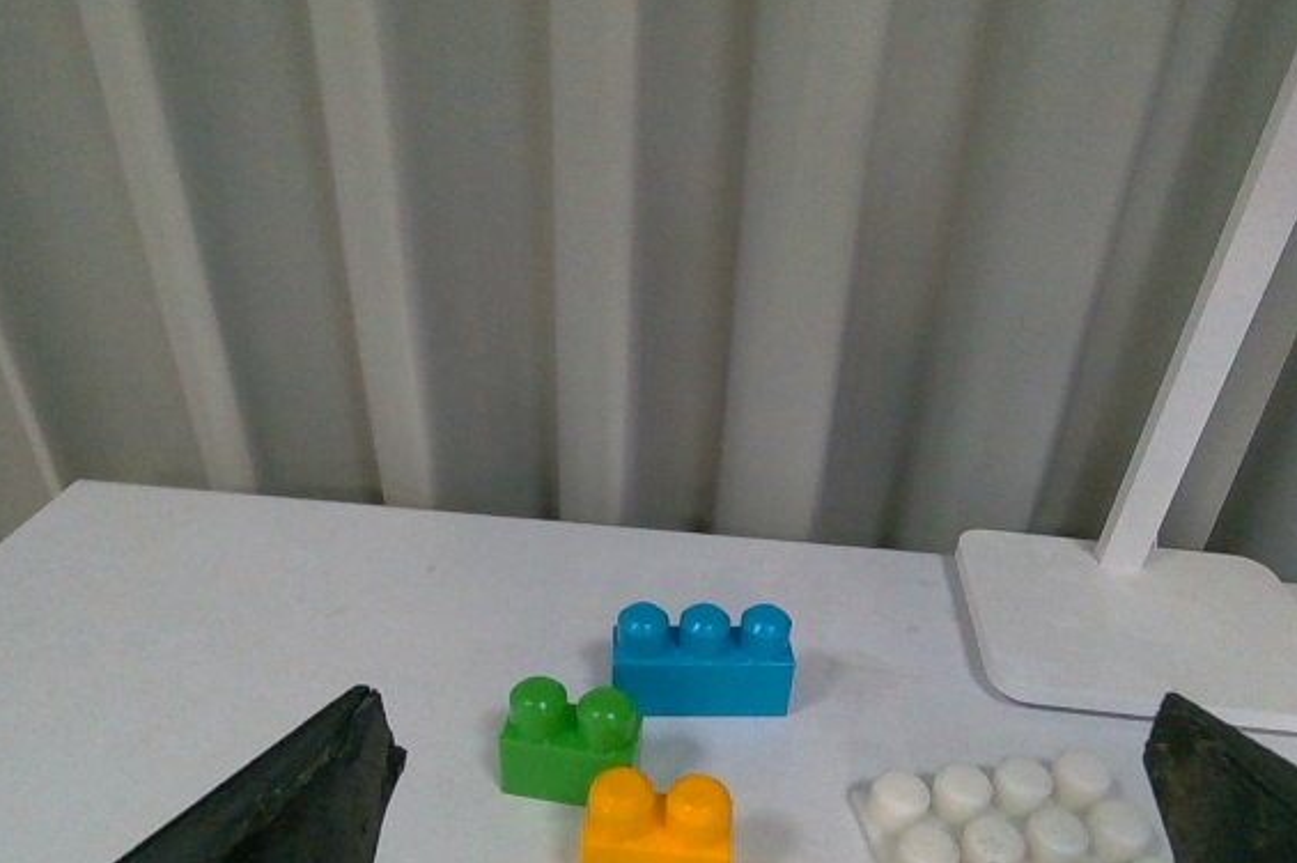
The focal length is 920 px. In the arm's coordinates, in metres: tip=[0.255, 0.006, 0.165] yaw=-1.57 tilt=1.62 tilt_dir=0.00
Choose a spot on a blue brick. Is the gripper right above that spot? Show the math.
Blue brick: pixel (703, 664)
Where the gripper would land: below the picture
Gap right in the picture ≈ 0.013 m
Gap up in the picture ≈ 0.320 m
Picture right, in the arm's axes = (cos(yaw), sin(yaw)) = (cos(-1.57), sin(-1.57)) = (0.001, -1.000)
Picture up, in the arm's axes = (-sin(yaw), cos(yaw)) = (1.000, 0.001)
Move = gap right · picture right + gap up · picture up = 0.013 · (0.001, -1.000) + 0.320 · (1.000, 0.001) = (0.320, -0.013) m
Target = tip + move = (0.255, 0.006) + (0.320, -0.013) = (0.575, -0.007) m
Length of the move = √(0.320² + (-0.013)²) = 0.320 m
Lined up (within 0.02 m)? 0.320 ≥ 0.02, so no
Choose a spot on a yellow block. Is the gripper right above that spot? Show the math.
Yellow block: pixel (657, 848)
Where the gripper would land: below the picture
Gap right in the picture ≈ -0.010 m
Gap up in the picture ≈ 0.203 m
Picture right, in the arm's axes = (cos(yaw), sin(yaw)) = (cos(-1.57), sin(-1.57)) = (0.001, -1.000)
Picture up, in the arm's axes = (-sin(yaw), cos(yaw)) = (1.000, 0.001)
Move = gap right · picture right + gap up · picture up = -0.010 · (0.001, -1.000) + 0.203 · (1.000, 0.001) = (0.203, 0.010) m
Target = tip + move = (0.255, 0.006) + (0.203, 0.010) = (0.458, 0.016) m
Length of the move = √(0.203² + 0.010²) = 0.203 m
Lined up (within 0.02 m)? 0.203 ≥ 0.02, so no
